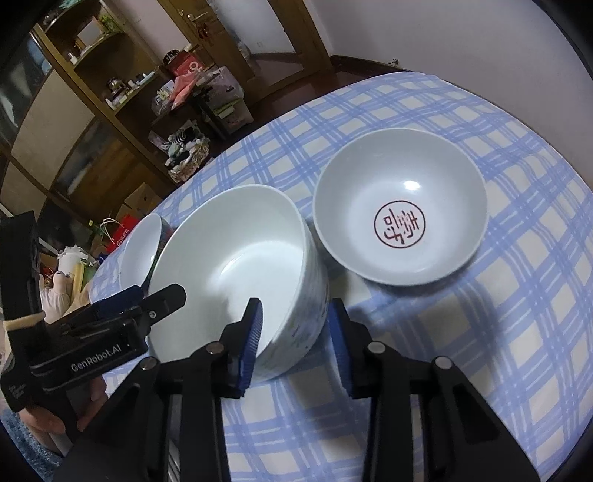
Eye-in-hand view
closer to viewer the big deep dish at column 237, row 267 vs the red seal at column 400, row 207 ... The red seal
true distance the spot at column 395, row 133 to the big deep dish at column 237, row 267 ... 18.0 cm
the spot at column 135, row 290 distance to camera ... 17.0 cm
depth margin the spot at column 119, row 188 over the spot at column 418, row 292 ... 97.1 cm
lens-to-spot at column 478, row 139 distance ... 16.7 cm
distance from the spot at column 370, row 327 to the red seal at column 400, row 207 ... 9.3 cm
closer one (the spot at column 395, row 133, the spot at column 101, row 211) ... The spot at column 395, row 133
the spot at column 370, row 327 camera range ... 13.9 cm
